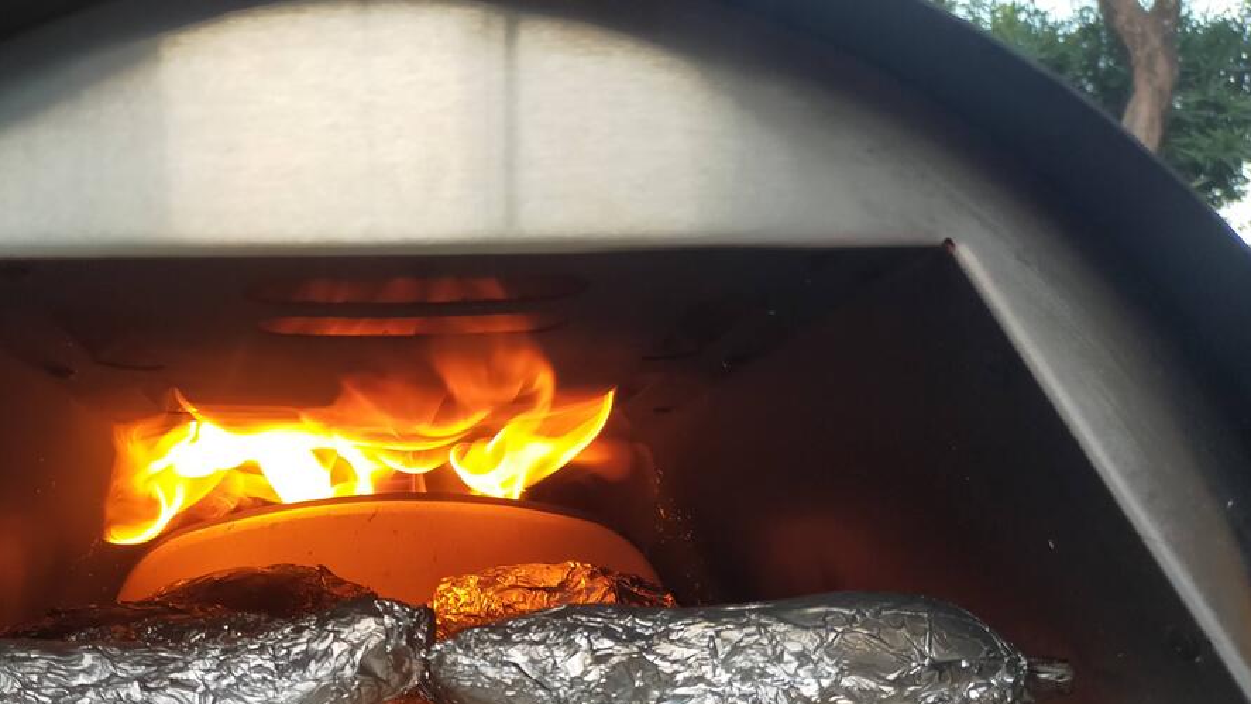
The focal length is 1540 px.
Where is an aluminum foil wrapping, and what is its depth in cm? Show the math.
Position in the image: (742, 684)
Endpoints: (428, 684), (1062, 680)
Size in pixels = √((1062 - 428)² + (684 - 680)²) = 634 px
Actual size ≈ 17.0 cm
Depth = focal length × actual size / size in pixels = 1540 × 17.0 / 634 = 41.3 cm
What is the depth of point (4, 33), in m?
0.39
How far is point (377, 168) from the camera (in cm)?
38.1
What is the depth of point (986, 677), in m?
0.41
